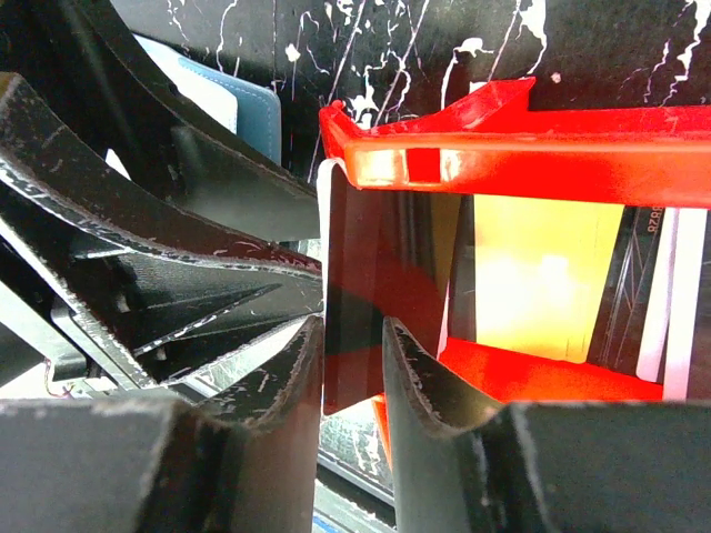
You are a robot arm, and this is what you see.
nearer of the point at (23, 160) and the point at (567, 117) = point at (23, 160)
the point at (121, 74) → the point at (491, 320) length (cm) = 15.2
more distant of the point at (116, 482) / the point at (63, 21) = point at (63, 21)
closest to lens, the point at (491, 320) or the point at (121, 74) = point at (121, 74)
